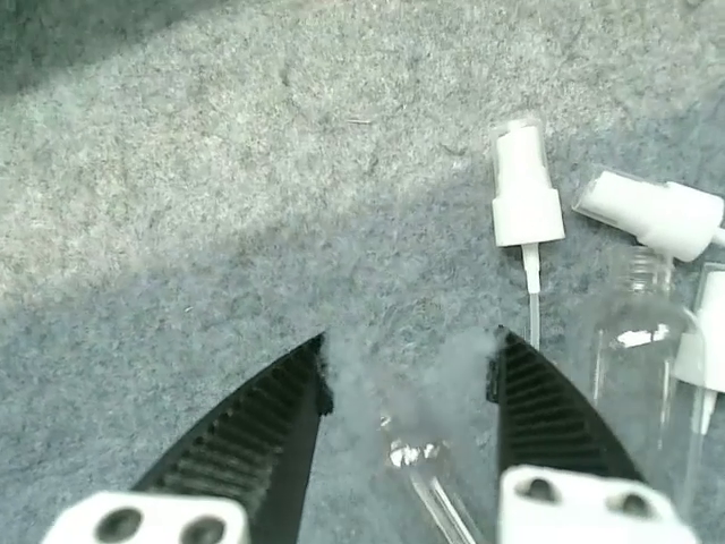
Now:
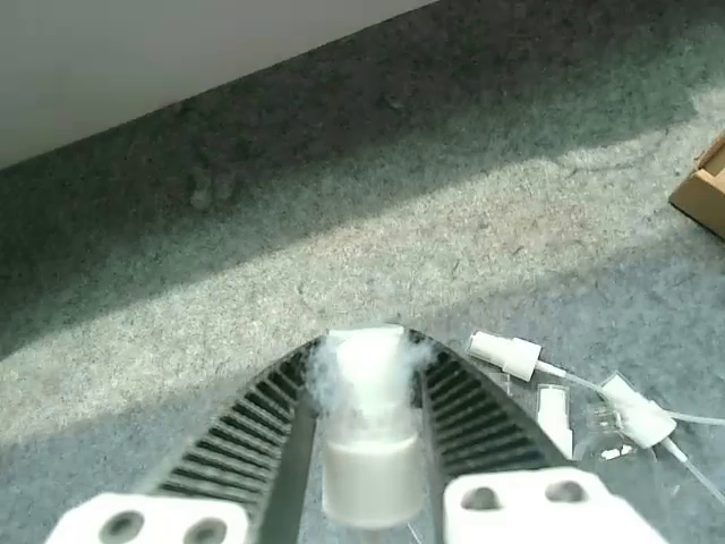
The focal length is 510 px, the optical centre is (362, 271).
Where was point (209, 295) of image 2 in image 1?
[121, 87]
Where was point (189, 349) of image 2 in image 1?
[101, 187]
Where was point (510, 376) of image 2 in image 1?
[654, 239]
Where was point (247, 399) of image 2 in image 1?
on the gripper
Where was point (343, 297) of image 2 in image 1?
[365, 93]
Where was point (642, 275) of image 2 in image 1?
out of view
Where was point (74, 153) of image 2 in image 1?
out of view
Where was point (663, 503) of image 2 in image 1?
out of view
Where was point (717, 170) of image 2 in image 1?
out of view
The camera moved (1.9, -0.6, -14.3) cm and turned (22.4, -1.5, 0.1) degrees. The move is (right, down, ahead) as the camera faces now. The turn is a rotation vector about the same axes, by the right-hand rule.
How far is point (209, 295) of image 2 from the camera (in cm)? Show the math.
Same point in image 1: (121, 87)
Lens distortion: small
Corrected for the turn = (121, 87) rotated by (-22.4, 1.5, -0.1) degrees = (150, 295)
Shift in x = 150 − 209 = -59 px
Pixels from centre = 150 − 362 = -212 px
Depth = (focal length × move right − pixels from centre × move ahead) / shift = (510 × 1.9 − (-212) × (-14.3)) / (-59) = (969 − 3031.6) / (-59) = -2062.6 / (-59) = 35.0 cm
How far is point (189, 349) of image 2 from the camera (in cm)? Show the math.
Same point in image 1: (101, 187)
Lens distortion: small
Corrected for the turn = (101, 187) rotated by (-22.4, 1.5, -0.1) degrees = (115, 389)
Shift in x = 115 − 189 = -74 px
Pixels from centre = 115 − 362 = -247 px
Depth = (focal length × move right − pixels from centre × move ahead) / shift = (510 × 1.9 − (-247) × (-14.3)) / (-74) = (969 − 3532.1) / (-74) = -2563.1 / (-74) = 34.6 cm
